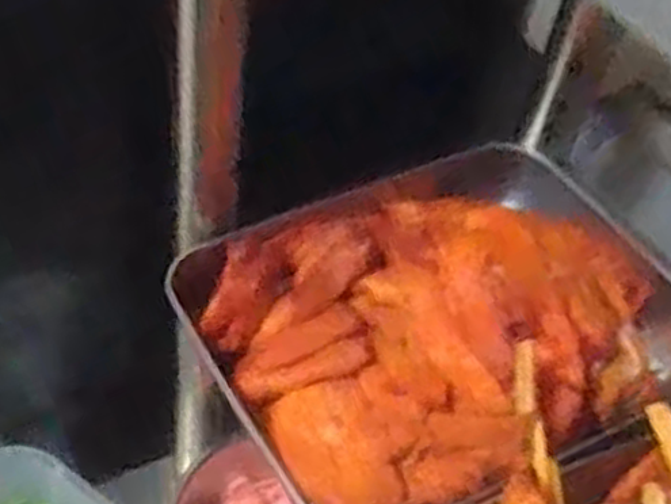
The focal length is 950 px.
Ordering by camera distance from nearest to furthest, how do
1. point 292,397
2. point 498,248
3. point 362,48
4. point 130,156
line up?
point 292,397
point 498,248
point 130,156
point 362,48

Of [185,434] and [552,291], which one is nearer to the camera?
[552,291]

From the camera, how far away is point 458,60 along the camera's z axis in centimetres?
82.4

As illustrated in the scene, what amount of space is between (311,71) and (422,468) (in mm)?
456

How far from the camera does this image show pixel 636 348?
544mm

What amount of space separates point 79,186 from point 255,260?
0.674ft

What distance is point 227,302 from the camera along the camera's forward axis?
1.607 feet

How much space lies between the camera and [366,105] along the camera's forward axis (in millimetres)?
854

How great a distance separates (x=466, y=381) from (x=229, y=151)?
173 millimetres

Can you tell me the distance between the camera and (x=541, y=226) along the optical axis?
552 mm

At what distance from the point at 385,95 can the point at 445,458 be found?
44.1cm

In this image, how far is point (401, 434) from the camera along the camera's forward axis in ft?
1.550

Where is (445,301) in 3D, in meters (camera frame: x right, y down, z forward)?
(0.058, 0.027, 0.513)

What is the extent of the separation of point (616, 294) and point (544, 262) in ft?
0.144

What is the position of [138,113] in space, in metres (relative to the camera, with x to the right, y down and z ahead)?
(-0.131, -0.093, 0.629)

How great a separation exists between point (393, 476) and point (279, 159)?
46.9 cm

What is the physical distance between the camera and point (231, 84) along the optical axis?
1.598 feet

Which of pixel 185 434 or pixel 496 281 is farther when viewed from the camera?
pixel 185 434

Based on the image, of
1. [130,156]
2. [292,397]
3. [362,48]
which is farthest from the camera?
[362,48]

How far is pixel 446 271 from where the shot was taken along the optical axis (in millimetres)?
517

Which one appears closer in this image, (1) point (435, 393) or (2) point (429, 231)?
(1) point (435, 393)

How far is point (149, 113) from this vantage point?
0.633 meters

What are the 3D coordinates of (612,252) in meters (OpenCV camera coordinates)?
(0.153, 0.001, 0.555)
